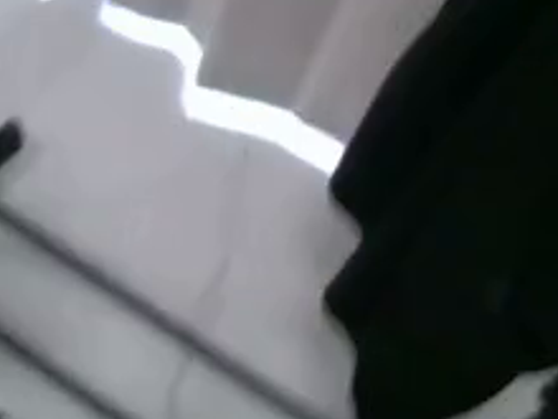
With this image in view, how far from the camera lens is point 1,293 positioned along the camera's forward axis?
107.8 centimetres

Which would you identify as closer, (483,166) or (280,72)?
(483,166)

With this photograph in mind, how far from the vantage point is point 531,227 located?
52.6cm

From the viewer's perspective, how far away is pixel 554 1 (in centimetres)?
49.7

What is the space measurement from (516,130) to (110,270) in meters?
0.736

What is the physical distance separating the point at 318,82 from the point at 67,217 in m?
0.419

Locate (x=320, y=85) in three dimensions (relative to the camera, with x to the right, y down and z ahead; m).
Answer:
(0.059, -0.189, 1.230)

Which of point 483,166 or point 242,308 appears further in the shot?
point 242,308

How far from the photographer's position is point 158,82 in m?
1.312

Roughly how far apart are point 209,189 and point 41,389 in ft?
1.260

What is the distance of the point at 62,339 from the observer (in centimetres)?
107.3

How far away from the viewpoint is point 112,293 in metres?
1.124

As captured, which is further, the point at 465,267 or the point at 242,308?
the point at 242,308

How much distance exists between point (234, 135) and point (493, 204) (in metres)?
0.790

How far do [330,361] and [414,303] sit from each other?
53.7 cm

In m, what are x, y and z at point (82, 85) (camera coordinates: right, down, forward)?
(-0.315, -0.198, 1.269)

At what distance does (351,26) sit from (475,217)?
0.616 m

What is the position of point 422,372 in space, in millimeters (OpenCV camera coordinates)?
(111, 128, 674)

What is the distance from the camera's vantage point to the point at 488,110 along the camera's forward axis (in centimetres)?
55.6

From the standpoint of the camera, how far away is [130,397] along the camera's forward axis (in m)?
1.064

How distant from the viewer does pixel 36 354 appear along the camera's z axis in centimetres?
105.4
